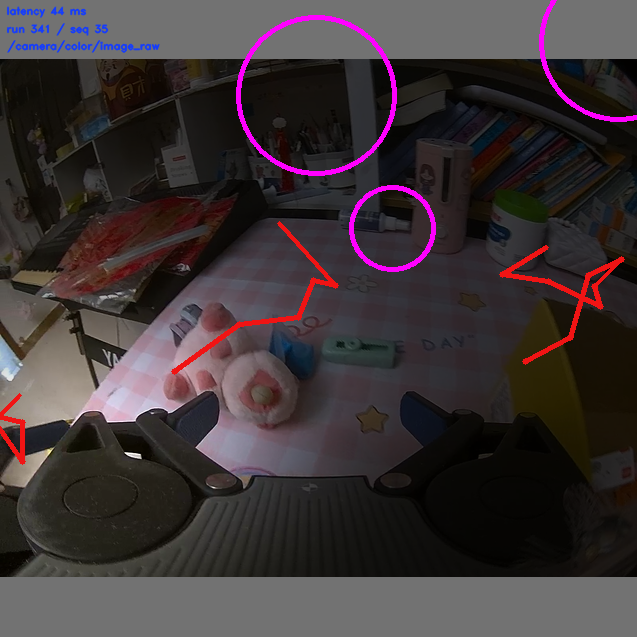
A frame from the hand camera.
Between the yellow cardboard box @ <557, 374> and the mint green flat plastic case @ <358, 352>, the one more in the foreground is the yellow cardboard box.
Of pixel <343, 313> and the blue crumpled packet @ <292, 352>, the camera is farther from pixel <343, 313>.
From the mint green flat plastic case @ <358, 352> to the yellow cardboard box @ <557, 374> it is 18.1cm.
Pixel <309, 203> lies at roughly 61.2cm from the camera.
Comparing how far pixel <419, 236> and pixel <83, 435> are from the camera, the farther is pixel <419, 236>.
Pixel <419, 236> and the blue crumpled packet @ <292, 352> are 29.5cm apart.
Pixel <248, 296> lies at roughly 38.4cm from the camera.
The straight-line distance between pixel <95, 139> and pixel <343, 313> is 95.6cm.
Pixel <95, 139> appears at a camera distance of 62.0cm.
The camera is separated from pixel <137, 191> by 79.7cm.
